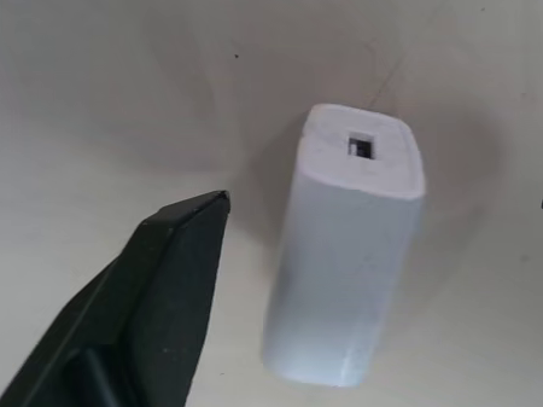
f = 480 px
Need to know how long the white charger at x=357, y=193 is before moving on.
0.057 metres
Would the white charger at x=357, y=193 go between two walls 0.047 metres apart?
yes
